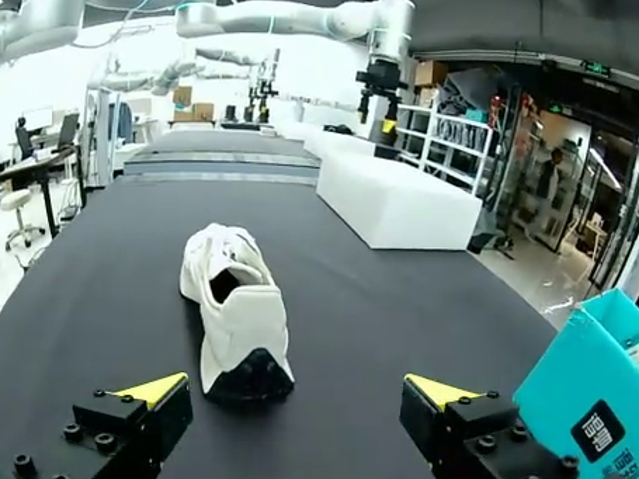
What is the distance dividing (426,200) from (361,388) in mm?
433

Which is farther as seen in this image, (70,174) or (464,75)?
(70,174)

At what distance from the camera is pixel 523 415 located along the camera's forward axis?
250mm

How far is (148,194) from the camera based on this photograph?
2.346 feet

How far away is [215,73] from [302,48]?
263.7 cm

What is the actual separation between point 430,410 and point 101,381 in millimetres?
301

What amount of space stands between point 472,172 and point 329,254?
12.885 feet

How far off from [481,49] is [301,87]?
2861 millimetres

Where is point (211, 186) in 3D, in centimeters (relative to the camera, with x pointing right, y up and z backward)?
(-32.4, 16.8, -84.3)

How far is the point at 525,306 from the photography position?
51.4cm

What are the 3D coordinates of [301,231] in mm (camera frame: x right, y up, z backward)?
(-39, 18, -633)

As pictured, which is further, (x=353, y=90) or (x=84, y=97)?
(x=353, y=90)

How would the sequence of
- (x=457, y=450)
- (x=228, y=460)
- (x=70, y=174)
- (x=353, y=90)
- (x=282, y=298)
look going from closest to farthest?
(x=457, y=450) → (x=228, y=460) → (x=282, y=298) → (x=70, y=174) → (x=353, y=90)

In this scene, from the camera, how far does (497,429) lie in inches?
2.33

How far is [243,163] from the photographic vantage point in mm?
1261

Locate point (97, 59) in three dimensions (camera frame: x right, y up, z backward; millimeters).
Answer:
(-1541, 1382, -1381)

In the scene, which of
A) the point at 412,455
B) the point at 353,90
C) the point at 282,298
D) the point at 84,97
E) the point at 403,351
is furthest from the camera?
the point at 353,90

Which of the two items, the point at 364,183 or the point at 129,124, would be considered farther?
the point at 129,124

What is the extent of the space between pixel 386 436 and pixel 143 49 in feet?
7.034

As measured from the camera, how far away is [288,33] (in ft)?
2.120

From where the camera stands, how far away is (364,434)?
23.1cm

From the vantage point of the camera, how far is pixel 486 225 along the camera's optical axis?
316.5 cm

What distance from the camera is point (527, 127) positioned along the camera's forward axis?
2615 mm
